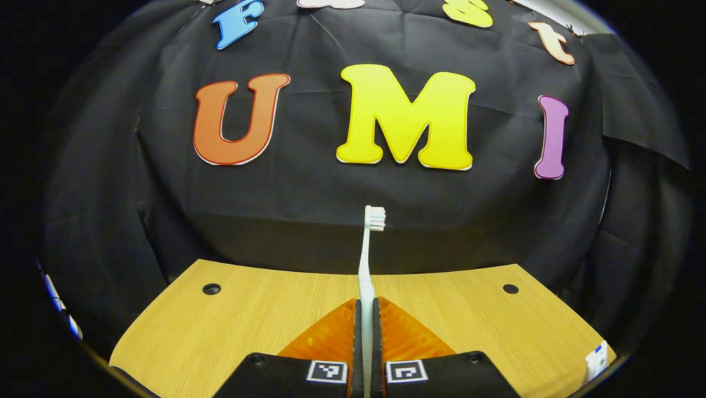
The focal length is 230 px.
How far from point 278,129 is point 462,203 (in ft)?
1.645

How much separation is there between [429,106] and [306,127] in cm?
29.9

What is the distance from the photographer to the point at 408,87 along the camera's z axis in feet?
1.553

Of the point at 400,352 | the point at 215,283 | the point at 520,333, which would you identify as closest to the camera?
the point at 400,352

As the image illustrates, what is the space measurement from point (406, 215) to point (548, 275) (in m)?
0.645

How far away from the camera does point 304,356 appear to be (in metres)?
0.068

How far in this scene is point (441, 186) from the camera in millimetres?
512

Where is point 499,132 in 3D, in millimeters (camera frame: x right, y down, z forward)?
(385, -209, 480)

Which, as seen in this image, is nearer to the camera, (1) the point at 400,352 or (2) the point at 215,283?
(1) the point at 400,352

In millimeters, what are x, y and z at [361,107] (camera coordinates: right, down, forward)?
(17, -245, 489)

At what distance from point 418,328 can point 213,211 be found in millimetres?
596

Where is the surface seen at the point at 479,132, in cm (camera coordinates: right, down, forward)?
(31.7, -19.8, 48.3)

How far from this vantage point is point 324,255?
55.0 centimetres

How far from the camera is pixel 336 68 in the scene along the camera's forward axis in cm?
47.6

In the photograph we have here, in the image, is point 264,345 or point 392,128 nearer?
point 264,345

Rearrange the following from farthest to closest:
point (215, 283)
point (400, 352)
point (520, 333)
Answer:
point (215, 283) → point (520, 333) → point (400, 352)

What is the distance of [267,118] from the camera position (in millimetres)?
501

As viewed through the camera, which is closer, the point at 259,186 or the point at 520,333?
the point at 520,333

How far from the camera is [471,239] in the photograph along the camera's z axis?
537mm

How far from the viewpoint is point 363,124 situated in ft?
1.630

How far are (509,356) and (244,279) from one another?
2.080 ft

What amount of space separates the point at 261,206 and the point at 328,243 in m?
0.199

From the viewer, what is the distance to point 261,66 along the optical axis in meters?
0.478
